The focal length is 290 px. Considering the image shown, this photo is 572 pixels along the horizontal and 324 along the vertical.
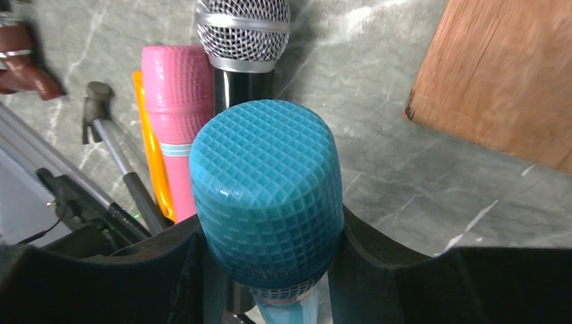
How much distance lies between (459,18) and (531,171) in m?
0.082

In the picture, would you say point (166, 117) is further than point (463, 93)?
Yes

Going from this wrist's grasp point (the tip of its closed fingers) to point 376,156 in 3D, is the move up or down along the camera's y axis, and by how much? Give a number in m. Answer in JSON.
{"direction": "up", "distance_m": 0.021}

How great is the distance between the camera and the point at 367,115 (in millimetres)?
169

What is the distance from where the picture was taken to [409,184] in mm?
170

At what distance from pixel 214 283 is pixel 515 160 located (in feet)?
0.491

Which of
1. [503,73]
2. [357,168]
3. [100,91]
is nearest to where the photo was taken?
[503,73]

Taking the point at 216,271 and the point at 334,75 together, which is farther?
the point at 334,75

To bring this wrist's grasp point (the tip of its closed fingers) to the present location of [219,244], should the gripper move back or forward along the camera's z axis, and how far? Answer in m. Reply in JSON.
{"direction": "back", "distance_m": 0.074}

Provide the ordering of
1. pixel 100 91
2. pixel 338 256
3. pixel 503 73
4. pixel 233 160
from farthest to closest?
pixel 100 91 > pixel 503 73 > pixel 338 256 > pixel 233 160

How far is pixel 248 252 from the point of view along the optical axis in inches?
2.73

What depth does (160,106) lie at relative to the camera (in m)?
0.180

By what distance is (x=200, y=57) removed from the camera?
0.180 metres

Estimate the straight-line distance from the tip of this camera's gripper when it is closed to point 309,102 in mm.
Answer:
66

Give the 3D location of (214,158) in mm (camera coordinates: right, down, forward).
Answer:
(-17, -1, 66)

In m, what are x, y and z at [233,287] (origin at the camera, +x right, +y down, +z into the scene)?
(-0.042, 0.092, 0.213)

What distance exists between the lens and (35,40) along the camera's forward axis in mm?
294

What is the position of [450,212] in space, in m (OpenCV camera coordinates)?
(0.090, 0.029, 0.164)

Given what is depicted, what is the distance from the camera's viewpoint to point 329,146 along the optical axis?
0.069 metres

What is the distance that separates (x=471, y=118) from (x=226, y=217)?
0.410 feet

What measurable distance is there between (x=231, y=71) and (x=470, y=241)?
16.2cm

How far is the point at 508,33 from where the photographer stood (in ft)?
0.392

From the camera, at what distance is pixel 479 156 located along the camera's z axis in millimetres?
149

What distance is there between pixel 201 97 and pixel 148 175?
0.440ft

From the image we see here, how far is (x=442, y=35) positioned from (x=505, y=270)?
5.01 inches

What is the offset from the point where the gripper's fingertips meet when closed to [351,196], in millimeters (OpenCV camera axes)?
(44, 5, 40)

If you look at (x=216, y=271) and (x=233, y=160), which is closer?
(x=233, y=160)
